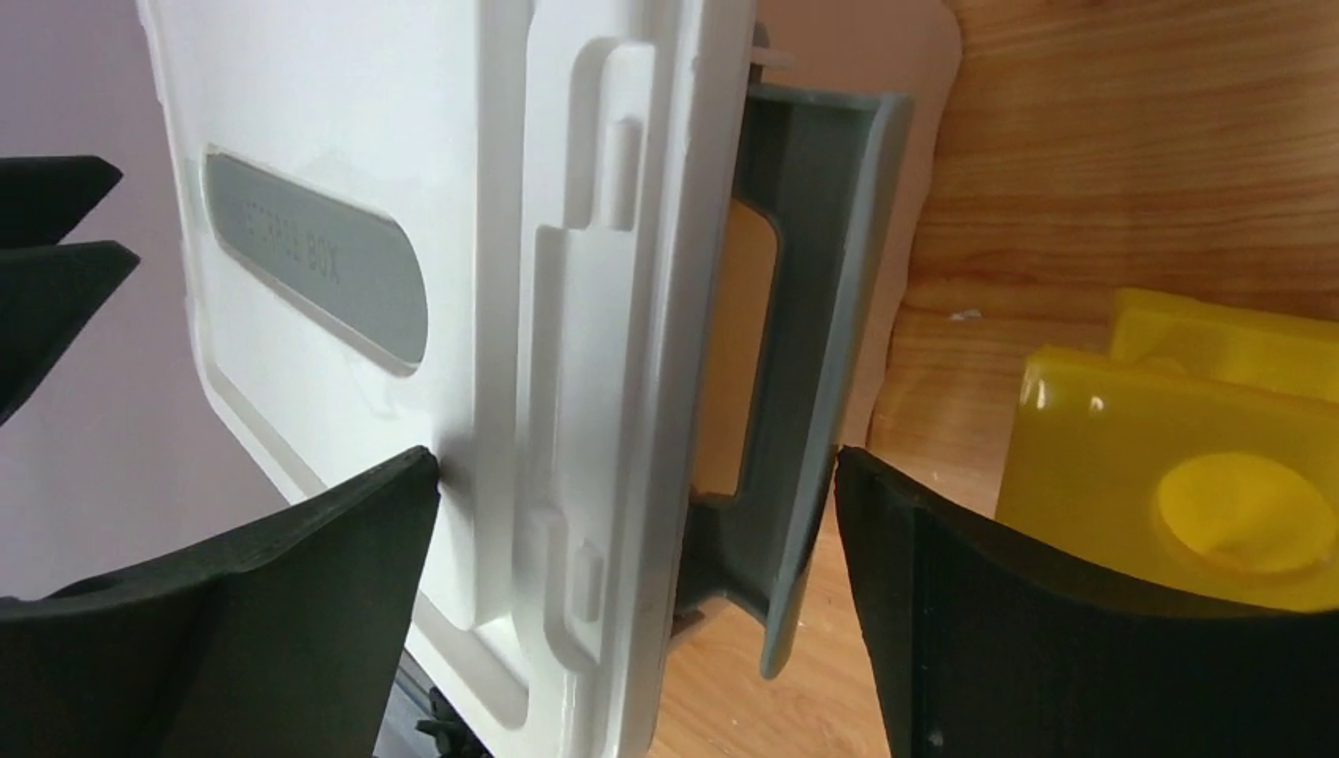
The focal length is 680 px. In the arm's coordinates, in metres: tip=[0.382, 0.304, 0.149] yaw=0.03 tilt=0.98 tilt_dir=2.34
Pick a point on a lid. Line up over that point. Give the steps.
Lid: at (453, 198)
Going straight down, the gripper lands at: (636, 464)
Error right in the image: about -0.016 m
Error up in the image: about 0.057 m
Image right, in the arm's axes = (cos(yaw), sin(yaw)) = (cos(0.03), sin(0.03)) = (1.000, 0.030)
Image up, in the arm's axes = (-sin(yaw), cos(yaw)) = (-0.030, 1.000)
Move = error right * image right + error up * image up = -0.016 * (1.000, 0.030) + 0.057 * (-0.030, 1.000) = (-0.018, 0.057) m
Goal = tip + move = (0.382, 0.304) + (-0.018, 0.057) = (0.364, 0.361) m
Length of the move = sqrt((-0.018)^2 + 0.057^2) = 0.060 m
Lined up already (within 0.02 m)? 0.060 >= 0.02, so no
